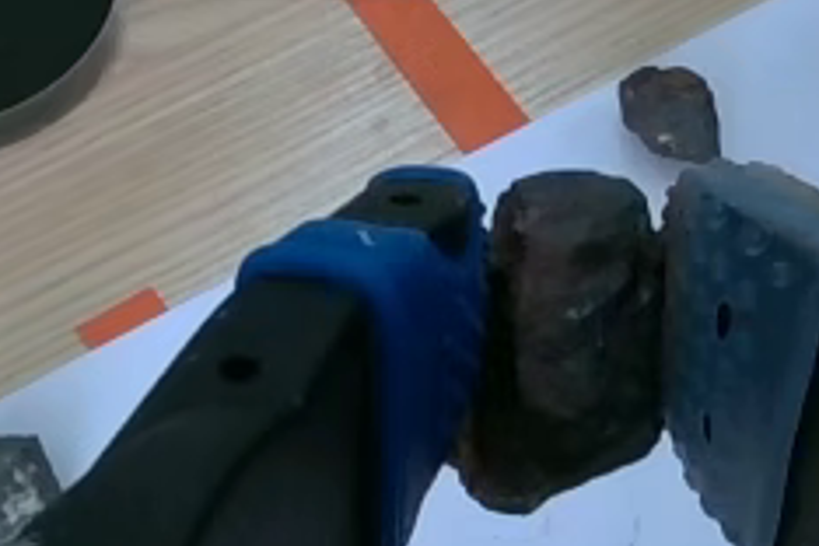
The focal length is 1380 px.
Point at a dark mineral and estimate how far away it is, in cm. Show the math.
Pixel: (565, 414)
Endpoints: (548, 500), (601, 175)
Apparent size = √((601 − 548)² + (500 − 175)²) = 329 px
Physical size ≈ 3.3 cm
Distance = focal length × physical size ÷ apparent size = 1380 × 3.3 ÷ 329 = 13.8 cm
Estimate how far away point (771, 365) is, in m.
0.116
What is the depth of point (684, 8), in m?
0.363
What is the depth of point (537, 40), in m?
0.355
